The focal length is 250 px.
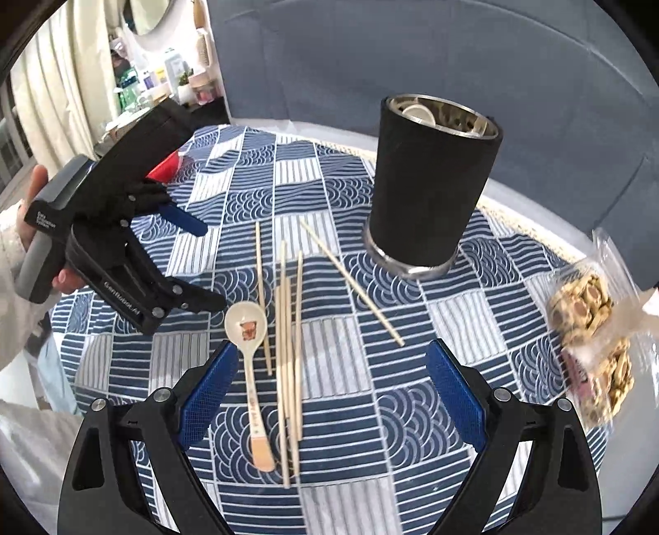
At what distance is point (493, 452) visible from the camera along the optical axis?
4.5 cm

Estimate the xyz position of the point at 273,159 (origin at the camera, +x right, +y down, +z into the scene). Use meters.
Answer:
(-0.099, -0.205, 0.412)

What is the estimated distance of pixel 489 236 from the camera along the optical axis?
29.0 cm

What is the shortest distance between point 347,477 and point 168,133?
0.833 ft

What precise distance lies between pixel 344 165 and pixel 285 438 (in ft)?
1.245

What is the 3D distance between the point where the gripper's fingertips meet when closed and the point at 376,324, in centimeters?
11.0

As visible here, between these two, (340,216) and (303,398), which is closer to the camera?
(303,398)

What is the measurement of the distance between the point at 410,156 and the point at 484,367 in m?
0.197

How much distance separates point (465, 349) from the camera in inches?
8.18

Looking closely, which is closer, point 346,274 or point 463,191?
point 463,191

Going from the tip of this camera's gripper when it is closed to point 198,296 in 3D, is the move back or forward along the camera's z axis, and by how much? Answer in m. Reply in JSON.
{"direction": "forward", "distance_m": 0.027}

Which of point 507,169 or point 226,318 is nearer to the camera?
point 226,318

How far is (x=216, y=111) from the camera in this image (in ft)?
1.849

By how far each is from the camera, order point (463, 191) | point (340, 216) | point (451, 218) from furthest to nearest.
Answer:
point (340, 216)
point (451, 218)
point (463, 191)

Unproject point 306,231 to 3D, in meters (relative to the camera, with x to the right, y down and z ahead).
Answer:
(-0.027, -0.052, 0.301)

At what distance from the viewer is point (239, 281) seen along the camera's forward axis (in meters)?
0.264

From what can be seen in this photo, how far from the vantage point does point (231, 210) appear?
0.335 meters

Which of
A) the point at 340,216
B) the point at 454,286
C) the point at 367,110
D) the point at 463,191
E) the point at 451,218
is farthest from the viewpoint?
the point at 367,110

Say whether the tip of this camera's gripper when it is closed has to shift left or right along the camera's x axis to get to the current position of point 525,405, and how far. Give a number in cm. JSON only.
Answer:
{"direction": "right", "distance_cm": 6.6}

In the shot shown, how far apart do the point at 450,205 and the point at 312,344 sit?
0.169 m

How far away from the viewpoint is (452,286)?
24.8cm

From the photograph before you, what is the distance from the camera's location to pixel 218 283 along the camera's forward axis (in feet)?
0.864

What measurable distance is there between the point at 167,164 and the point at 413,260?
1.425 feet

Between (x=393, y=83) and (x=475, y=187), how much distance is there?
0.298 m

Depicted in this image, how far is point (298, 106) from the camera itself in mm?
472

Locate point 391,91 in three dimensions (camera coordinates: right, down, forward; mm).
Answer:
(109, -314, 345)

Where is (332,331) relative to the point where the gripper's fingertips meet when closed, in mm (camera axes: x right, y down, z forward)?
(2, 15, 98)
